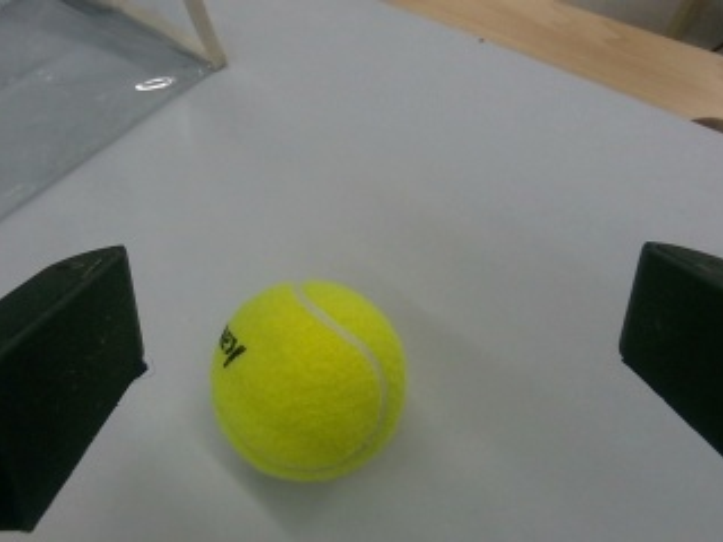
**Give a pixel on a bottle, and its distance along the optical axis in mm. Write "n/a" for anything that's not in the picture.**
n/a

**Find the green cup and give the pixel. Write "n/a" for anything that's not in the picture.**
n/a

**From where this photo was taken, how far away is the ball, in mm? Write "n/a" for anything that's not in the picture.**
141 millimetres

